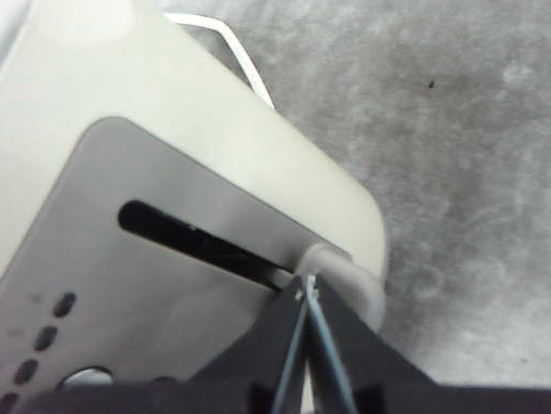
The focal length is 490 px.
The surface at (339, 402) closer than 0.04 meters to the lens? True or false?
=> False.
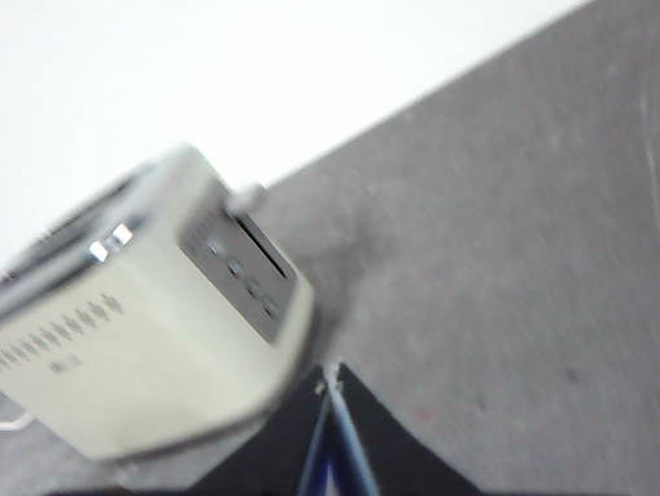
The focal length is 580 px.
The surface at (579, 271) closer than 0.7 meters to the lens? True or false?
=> True.
